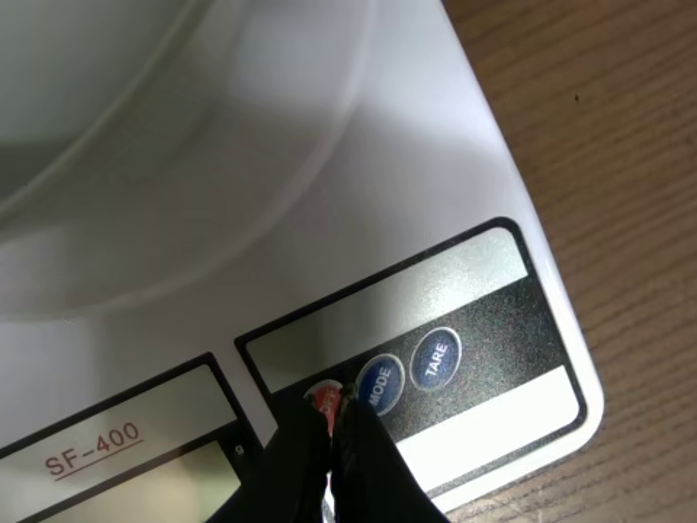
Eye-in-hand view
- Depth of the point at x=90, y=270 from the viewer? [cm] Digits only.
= 9.7
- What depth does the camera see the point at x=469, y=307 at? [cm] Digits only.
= 10.8
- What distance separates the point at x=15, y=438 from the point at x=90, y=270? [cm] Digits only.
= 4.3
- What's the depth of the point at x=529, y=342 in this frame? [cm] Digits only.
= 11.1
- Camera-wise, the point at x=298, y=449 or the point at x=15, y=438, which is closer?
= point at x=298, y=449
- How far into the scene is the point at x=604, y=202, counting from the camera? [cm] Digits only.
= 12.9
